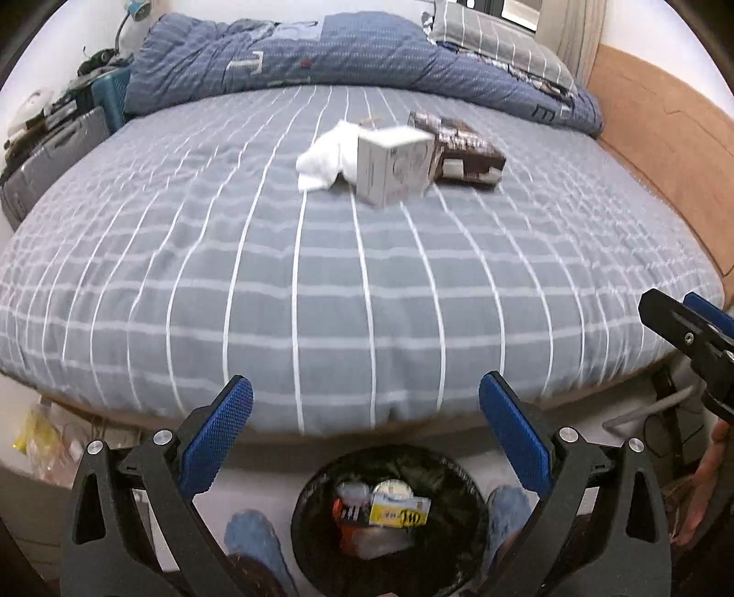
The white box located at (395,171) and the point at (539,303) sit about seventeen centimetres from each other.
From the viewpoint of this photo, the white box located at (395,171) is twenty-four centimetres away.
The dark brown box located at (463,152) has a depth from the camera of twenty-eight centimetres.
